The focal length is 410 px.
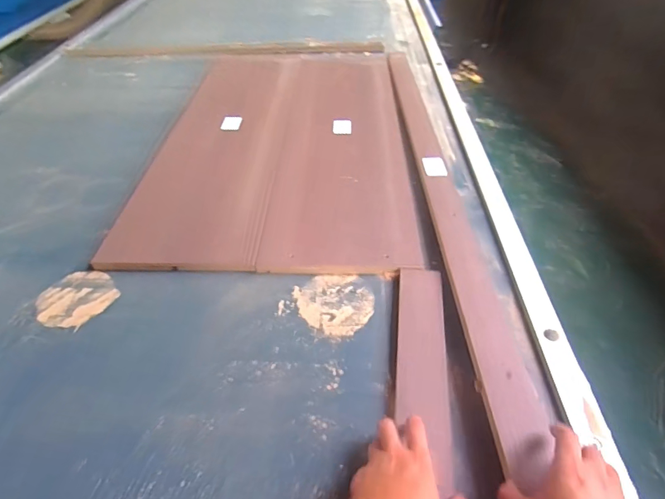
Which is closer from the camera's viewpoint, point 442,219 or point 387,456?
point 387,456

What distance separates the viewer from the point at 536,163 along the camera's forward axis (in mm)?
2362

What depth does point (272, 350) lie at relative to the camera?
1.938 ft

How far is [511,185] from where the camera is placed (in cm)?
234.4

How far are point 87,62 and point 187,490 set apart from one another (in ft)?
4.780

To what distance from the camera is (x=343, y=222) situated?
75.1 cm

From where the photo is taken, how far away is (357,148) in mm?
940

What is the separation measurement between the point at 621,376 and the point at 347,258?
151.3cm

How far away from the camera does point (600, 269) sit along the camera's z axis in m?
1.836

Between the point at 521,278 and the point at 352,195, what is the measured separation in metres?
0.337

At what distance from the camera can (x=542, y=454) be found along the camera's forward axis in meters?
0.436

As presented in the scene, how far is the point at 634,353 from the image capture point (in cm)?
157.5

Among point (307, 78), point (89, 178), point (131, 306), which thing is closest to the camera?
point (131, 306)

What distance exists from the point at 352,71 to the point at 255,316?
2.905ft

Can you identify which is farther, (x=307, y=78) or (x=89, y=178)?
(x=307, y=78)

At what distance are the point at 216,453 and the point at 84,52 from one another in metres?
1.545

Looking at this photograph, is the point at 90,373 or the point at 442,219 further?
the point at 442,219

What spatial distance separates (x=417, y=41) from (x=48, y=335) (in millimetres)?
1395

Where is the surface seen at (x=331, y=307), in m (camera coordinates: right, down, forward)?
(-0.002, 0.091, 0.641)

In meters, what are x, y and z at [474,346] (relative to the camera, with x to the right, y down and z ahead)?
(0.190, 0.129, 0.551)

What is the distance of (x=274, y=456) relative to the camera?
0.488 m

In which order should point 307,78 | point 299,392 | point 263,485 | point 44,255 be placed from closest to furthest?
point 263,485
point 299,392
point 44,255
point 307,78

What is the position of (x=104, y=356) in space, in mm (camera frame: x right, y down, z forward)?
(-330, 155, 597)
